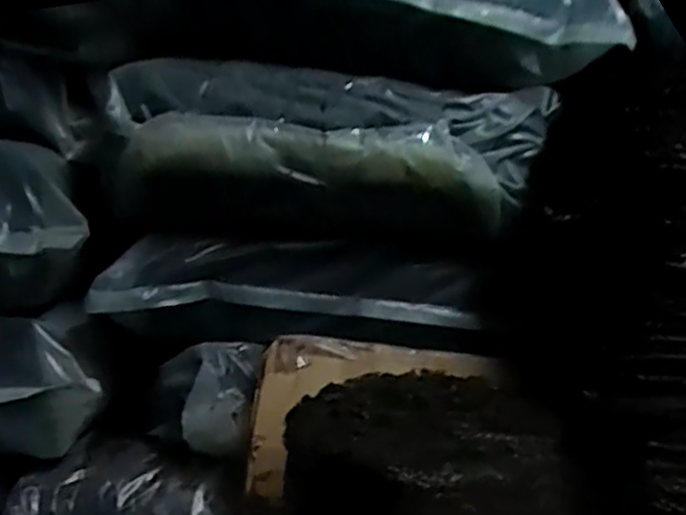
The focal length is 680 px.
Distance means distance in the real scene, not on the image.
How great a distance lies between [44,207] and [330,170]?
0.33 metres

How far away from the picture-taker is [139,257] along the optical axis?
2.807ft

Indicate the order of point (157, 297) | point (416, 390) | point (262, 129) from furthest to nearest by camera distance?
point (157, 297) → point (262, 129) → point (416, 390)

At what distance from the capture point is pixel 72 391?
0.85m

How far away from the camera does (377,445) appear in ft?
1.62

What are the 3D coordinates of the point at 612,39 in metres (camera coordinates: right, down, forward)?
(0.312, -0.253, 0.789)

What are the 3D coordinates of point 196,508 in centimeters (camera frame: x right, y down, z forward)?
(-19.0, 32.6, 88.1)

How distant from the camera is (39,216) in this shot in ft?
2.57

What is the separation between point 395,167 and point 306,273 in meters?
0.20

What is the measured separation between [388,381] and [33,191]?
1.469 feet

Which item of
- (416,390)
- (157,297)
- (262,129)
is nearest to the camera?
(416,390)

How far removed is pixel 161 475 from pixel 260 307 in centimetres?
26.1

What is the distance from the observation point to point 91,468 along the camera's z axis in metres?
0.89

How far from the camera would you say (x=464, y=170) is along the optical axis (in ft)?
2.60

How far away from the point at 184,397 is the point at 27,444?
8.36 inches

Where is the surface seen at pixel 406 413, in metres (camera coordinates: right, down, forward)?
(0.052, 0.128, 0.558)

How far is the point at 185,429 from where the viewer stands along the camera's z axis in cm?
87.5

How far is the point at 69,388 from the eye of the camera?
2.792ft

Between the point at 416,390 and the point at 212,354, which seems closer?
the point at 416,390

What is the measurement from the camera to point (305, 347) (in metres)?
0.87

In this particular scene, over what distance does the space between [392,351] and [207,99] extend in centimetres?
39.9

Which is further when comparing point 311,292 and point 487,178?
point 311,292
